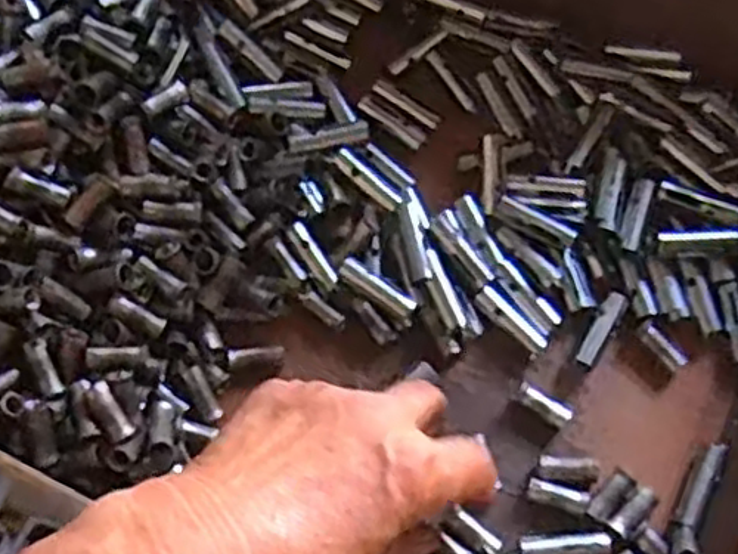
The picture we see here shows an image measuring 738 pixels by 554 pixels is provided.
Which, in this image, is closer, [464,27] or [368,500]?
[368,500]

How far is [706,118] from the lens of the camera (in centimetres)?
43.5

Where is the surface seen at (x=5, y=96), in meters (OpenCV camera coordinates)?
(-0.153, -0.076, 0.386)

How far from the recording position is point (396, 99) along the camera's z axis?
445 millimetres

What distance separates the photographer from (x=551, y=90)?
1.470ft

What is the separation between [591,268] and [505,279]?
40mm

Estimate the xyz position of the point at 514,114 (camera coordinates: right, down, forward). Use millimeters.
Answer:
(70, -78, 444)

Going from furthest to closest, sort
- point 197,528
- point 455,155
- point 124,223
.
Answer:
point 455,155
point 124,223
point 197,528

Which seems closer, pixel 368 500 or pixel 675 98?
pixel 368 500

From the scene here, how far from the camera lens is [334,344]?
1.351ft

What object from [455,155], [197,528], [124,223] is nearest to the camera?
[197,528]

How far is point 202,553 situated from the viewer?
0.267 meters

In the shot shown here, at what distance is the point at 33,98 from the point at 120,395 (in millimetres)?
132

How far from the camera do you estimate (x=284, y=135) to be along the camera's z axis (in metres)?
0.428

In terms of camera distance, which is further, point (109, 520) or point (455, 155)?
point (455, 155)

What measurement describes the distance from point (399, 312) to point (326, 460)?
119 mm

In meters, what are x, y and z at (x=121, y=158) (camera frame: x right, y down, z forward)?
(-0.109, -0.052, 0.404)

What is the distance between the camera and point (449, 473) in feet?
0.999

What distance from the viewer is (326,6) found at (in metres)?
0.459

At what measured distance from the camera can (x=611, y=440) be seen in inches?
15.73

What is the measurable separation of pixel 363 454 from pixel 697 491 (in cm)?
17.2

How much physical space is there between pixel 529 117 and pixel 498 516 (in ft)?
0.615

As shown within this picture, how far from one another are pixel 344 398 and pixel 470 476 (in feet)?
0.168
